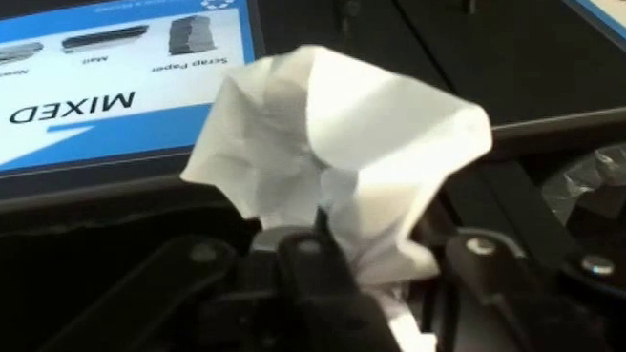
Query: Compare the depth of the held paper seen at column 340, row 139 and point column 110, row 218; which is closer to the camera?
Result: The held paper seen at column 340, row 139.
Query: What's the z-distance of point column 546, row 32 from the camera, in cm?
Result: 40.9 centimetres.
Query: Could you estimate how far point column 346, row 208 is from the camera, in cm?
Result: 14.0 centimetres.
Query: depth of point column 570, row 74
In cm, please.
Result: 37.0 centimetres.
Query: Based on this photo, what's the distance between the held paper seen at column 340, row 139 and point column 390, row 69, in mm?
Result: 249 millimetres.
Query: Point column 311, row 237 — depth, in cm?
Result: 13.0 centimetres.
